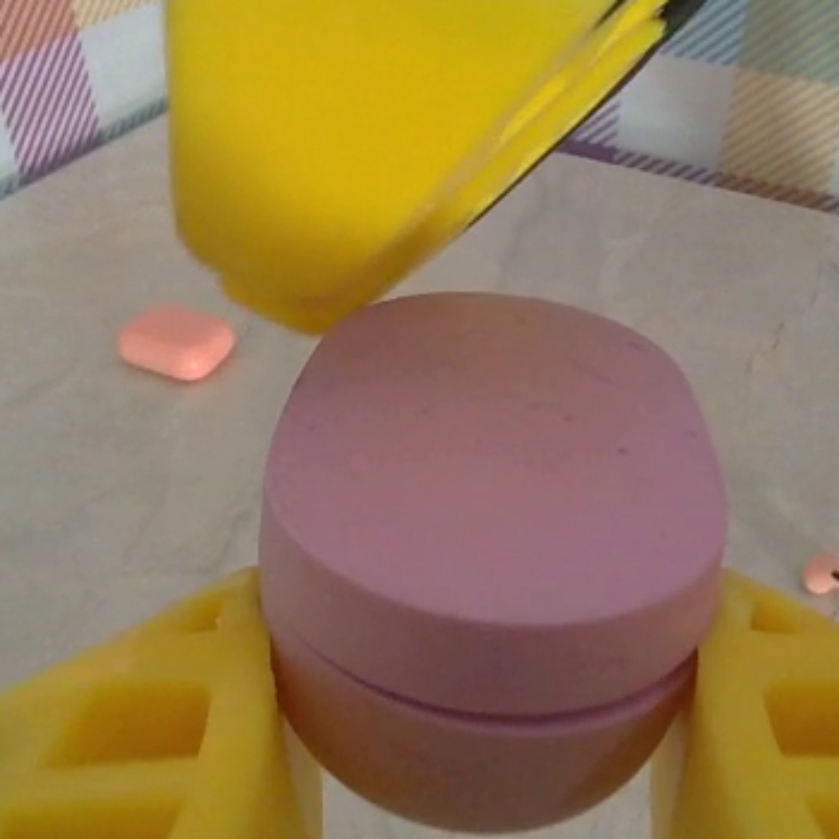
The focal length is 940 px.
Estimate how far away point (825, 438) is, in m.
0.481
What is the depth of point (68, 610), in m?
0.381
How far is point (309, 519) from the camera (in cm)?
6.9
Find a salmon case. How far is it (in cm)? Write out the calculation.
Pixel: (178, 345)
Endpoints: (122, 329), (231, 357)
Size in the image = sqrt((231 - 122)**2 + (357 - 329)**2) = 113 px
Actual size ~ 6.3 cm
Depth = focal length * actual size / size in the image = 940 * 6.3 / 113 = 52.4 cm
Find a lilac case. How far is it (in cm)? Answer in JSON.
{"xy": [488, 495], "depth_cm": 7.1}
